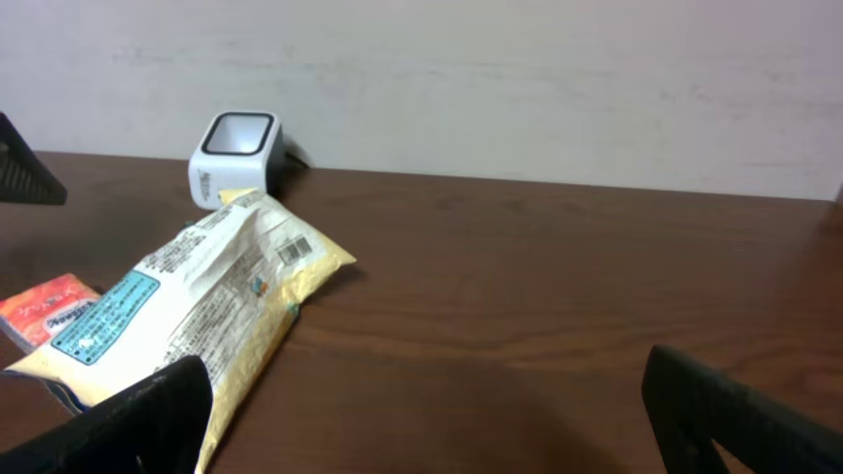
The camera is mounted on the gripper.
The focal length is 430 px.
**How far to go forward till I'm level with the packet located at 212,294?**
roughly 16.5 centimetres

**By how much, and which way, is the packet located at 212,294 off to the side of the gripper?**
13.5 centimetres left

